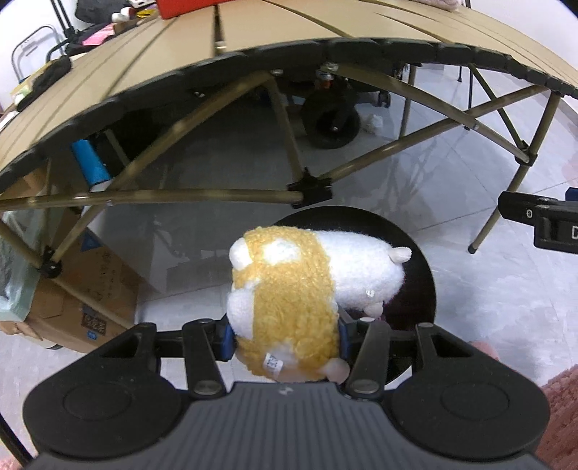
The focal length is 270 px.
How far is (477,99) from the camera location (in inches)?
37.92

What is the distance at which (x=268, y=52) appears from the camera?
0.094 metres

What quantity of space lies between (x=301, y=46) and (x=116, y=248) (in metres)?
0.790

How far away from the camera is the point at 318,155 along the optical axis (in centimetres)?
78.8

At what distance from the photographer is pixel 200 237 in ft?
2.203

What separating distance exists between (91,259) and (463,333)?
0.787 m

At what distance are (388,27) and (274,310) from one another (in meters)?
0.164

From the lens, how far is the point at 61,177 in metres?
0.665

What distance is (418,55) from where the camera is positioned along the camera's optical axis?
3.93 inches

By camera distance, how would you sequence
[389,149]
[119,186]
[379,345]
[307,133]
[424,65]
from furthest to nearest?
[424,65]
[307,133]
[389,149]
[119,186]
[379,345]

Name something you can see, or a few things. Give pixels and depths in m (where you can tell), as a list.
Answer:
- white tag [273,361]: 0.106 m
- yellow-and-white plush toy [303,289]: 0.117 m
- black bin [415,253]

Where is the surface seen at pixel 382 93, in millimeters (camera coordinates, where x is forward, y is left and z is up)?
(884, -366, 577)

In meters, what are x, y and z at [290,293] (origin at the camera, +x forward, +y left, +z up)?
(0.114, -0.001, -0.022)

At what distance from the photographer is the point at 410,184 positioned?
694 mm

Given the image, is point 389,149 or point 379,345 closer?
point 379,345

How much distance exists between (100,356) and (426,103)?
289mm

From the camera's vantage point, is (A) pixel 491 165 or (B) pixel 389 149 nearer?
(B) pixel 389 149

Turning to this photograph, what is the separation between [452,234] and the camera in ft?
1.957
